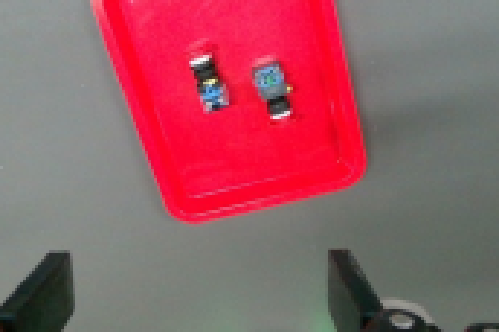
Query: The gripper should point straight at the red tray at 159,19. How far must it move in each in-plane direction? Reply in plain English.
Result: Needs 7.4 cm left and 14.2 cm up to point at the red tray at 159,19.
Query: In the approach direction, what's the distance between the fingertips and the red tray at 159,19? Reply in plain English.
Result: Roughly 37.7 cm.
